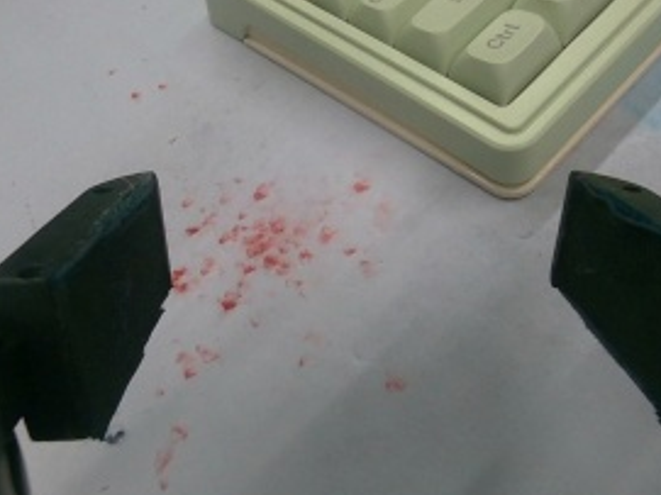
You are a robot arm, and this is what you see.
<question>Is the surface at [218, 171] set back farther from the camera than the surface at [613, 242]?</question>
<answer>yes</answer>
<question>How much distance separates the camera from the surface at [654, 301]? [centimeters] Roughly is fine. Leave out the unit.</question>
<answer>8</answer>
<question>Check whether the distance from the camera to the surface at [15, 308] exceeds 4 centimeters.</question>
<answer>yes</answer>
<question>How far from the surface at [357, 106] is the surface at [47, 481]? [centimeters] Roughly is fine. Leave out the unit.</question>
<answer>14</answer>
